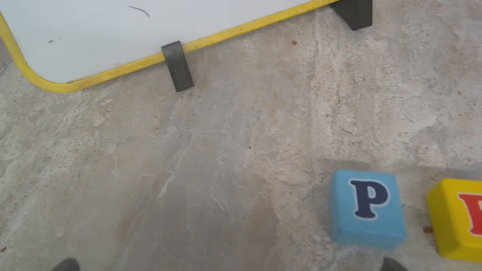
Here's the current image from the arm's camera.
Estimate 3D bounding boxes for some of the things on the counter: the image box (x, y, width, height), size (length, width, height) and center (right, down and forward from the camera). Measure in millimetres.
- black stand: [162, 41, 32, 51], [17, 12, 26], [-41, -42, 198] mm

